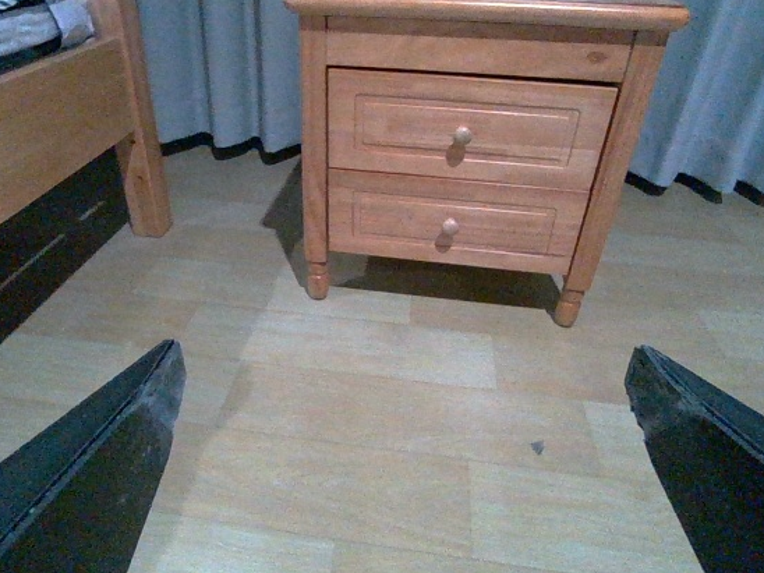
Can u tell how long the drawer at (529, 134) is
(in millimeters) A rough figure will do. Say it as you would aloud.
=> three hundred sixty-six millimetres
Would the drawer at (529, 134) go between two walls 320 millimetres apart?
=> yes
